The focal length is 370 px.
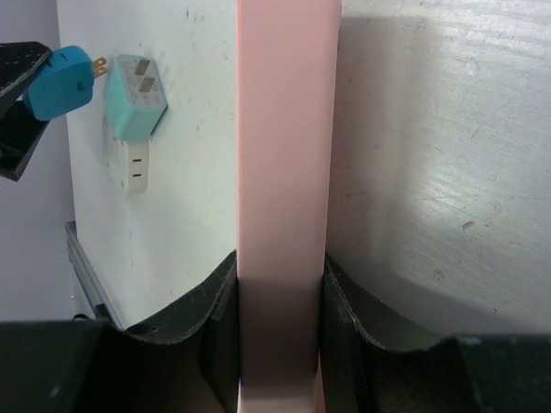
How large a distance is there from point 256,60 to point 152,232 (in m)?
0.240

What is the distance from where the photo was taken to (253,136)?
0.102 m

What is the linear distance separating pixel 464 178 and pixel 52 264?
0.701 meters

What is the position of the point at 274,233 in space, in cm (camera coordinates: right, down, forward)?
(0.0, 0.8, 10.9)

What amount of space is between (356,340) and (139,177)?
0.851 feet

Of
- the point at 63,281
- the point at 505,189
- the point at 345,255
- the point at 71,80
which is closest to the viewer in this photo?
the point at 505,189

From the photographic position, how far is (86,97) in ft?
1.046

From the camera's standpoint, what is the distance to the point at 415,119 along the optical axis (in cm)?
11.1

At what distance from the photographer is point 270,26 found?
95mm

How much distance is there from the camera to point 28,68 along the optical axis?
262 millimetres

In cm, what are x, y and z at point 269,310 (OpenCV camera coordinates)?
(-0.2, 3.2, 11.3)

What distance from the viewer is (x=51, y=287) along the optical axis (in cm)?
65.4

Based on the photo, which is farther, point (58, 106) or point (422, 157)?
point (58, 106)

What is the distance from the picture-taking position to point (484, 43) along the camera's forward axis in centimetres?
9.3

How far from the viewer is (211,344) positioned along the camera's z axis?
0.268 ft

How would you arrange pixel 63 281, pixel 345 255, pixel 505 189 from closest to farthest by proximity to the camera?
1. pixel 505 189
2. pixel 345 255
3. pixel 63 281

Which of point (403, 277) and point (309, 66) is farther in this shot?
point (403, 277)

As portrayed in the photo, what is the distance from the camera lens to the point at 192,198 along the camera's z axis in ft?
0.782

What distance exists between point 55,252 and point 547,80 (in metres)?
0.710

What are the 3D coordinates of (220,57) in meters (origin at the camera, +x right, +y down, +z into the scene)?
(-0.028, -0.076, 0.190)

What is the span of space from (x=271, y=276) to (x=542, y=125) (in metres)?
0.081

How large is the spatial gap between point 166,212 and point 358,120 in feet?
0.618
